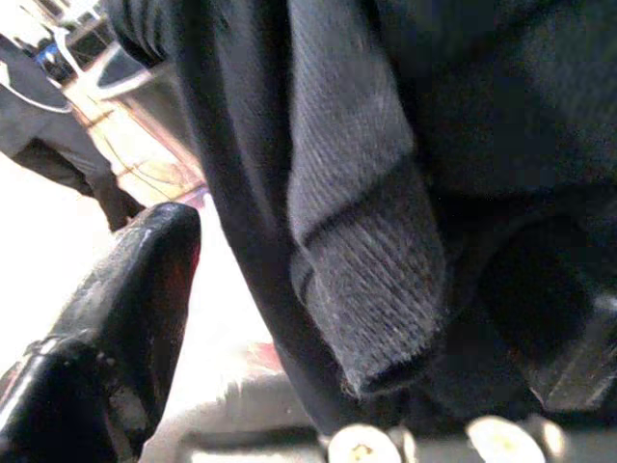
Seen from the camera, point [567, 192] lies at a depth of 7 cm.
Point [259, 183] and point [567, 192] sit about 6 cm from each other.
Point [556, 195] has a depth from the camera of 7 cm.
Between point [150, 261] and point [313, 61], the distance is 4 cm.
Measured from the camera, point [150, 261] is 7 cm away.
